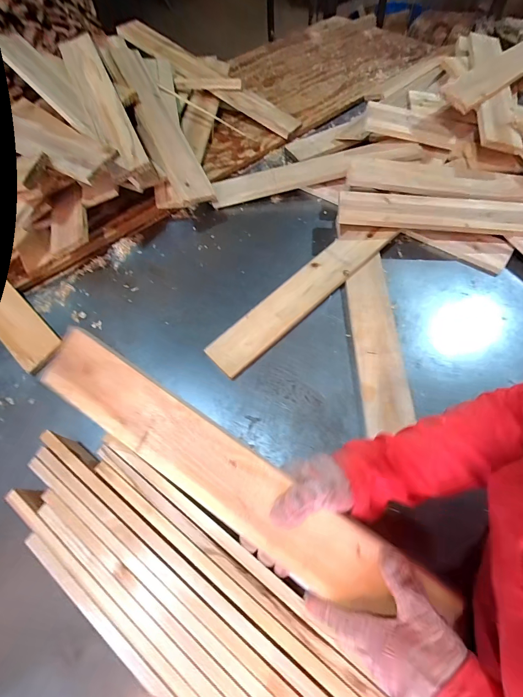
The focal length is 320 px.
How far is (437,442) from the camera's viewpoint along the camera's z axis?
0.32 meters

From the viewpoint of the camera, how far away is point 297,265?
684 mm

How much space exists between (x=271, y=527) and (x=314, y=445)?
0.21m

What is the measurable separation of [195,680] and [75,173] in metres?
0.75

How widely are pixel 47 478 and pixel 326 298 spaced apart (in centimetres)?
54.2

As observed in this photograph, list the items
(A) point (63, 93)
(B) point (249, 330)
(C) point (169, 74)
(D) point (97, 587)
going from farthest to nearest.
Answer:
(C) point (169, 74) → (A) point (63, 93) → (B) point (249, 330) → (D) point (97, 587)

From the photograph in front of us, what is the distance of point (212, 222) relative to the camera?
764mm

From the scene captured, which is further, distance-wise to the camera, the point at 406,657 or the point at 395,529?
the point at 395,529

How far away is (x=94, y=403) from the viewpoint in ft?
1.21

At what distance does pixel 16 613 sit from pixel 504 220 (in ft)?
3.42

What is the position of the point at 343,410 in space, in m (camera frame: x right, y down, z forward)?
(0.140, 0.107, 0.539)

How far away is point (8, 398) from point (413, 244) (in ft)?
2.82

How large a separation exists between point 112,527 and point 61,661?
0.620 feet

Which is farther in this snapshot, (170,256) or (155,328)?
(170,256)

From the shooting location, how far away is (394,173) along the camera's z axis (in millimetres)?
691

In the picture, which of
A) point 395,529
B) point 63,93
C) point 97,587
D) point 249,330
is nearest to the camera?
point 97,587

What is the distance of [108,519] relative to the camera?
41.1cm

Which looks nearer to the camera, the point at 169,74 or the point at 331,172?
the point at 331,172

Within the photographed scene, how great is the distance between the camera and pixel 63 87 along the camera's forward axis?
2.297ft

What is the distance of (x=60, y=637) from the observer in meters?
0.42

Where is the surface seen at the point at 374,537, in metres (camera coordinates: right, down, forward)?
(0.111, 0.185, 0.309)

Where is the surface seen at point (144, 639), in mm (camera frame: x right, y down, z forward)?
(-132, 328, 356)

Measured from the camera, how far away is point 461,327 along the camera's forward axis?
603 millimetres
